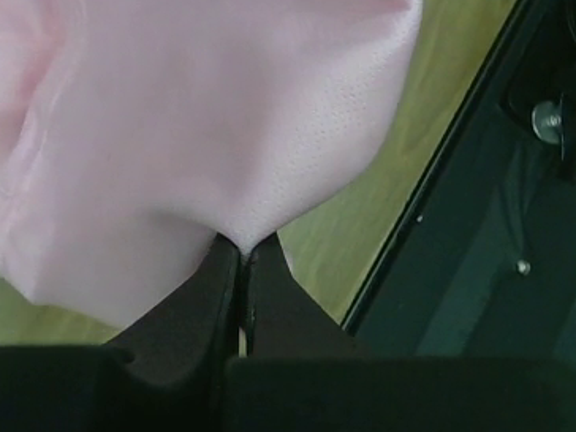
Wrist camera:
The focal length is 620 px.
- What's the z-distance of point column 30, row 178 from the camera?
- 0.267 metres from the camera.
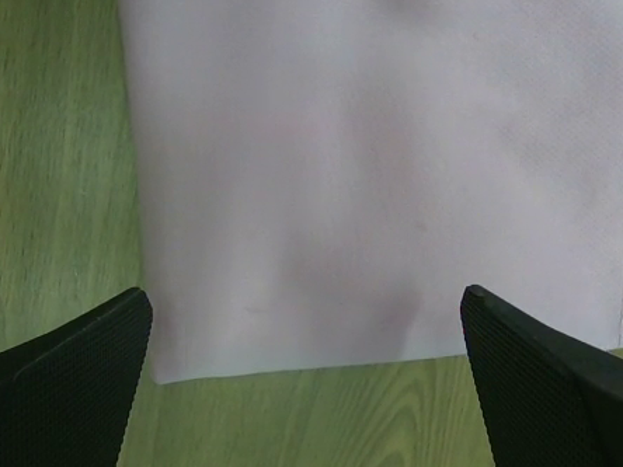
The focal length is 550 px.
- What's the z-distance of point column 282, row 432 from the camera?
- 0.210 metres from the camera.
